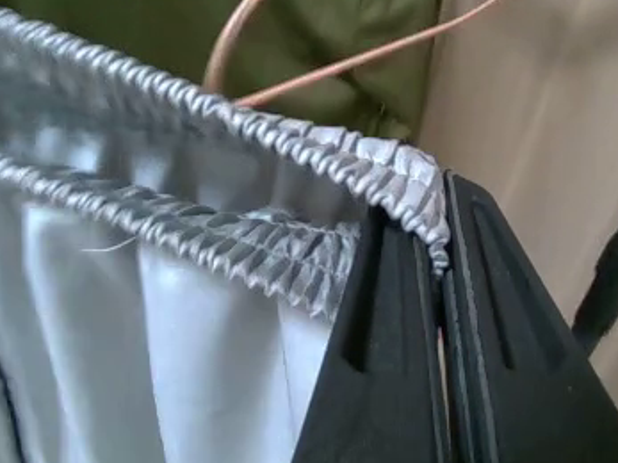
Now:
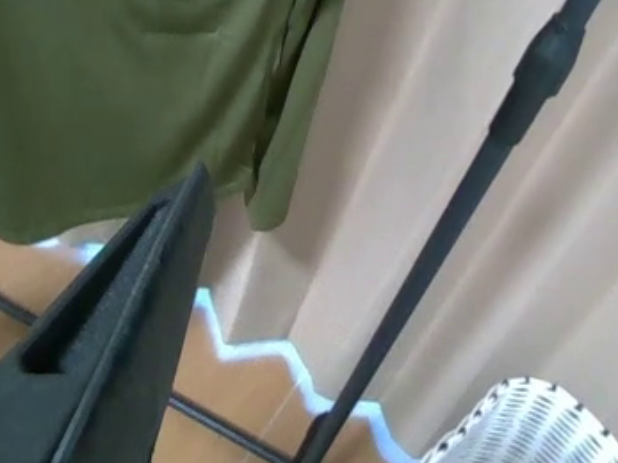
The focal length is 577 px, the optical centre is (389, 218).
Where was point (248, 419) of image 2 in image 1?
out of view
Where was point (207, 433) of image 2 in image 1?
out of view
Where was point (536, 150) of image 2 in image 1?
out of view
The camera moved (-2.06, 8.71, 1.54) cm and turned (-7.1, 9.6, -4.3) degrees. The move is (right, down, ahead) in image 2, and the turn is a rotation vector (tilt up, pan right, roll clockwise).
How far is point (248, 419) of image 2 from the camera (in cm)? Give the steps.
In image 1: out of view, so can't triangulate
Estimated depth ~ 89.3 cm
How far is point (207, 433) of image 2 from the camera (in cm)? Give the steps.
In image 1: out of view, so can't triangulate
Estimated depth ~ 85.7 cm
